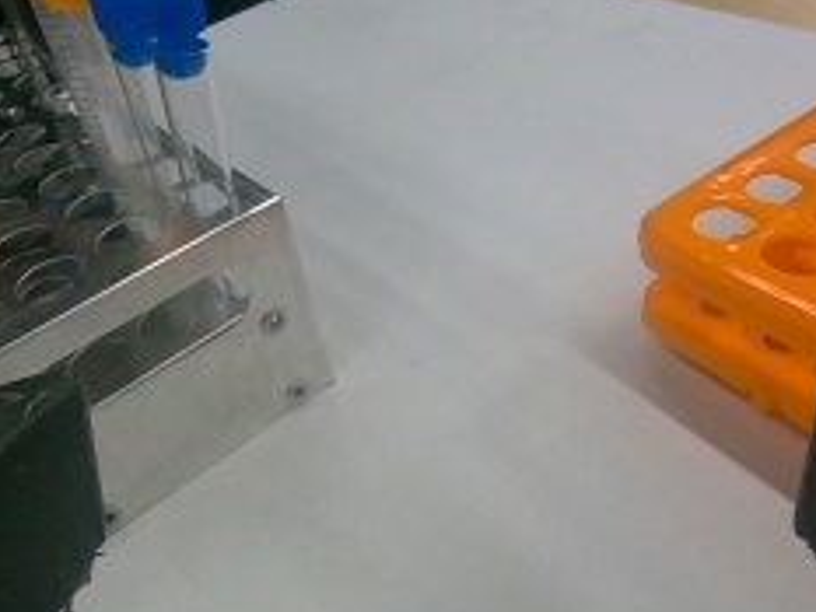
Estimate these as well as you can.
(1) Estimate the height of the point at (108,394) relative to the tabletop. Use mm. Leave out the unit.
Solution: 44
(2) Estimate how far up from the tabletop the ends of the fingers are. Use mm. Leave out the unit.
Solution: 93
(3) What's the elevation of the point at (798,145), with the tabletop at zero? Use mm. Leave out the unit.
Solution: 50
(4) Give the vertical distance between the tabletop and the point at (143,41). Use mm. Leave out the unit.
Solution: 116
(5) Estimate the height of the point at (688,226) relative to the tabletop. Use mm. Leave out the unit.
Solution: 49
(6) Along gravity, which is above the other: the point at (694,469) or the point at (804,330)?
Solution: point at (804,330)
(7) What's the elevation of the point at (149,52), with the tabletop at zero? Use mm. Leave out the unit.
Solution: 113
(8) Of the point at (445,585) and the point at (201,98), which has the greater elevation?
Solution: point at (201,98)
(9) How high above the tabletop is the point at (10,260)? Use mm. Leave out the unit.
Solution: 74
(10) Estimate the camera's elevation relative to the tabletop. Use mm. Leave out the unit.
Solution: 180
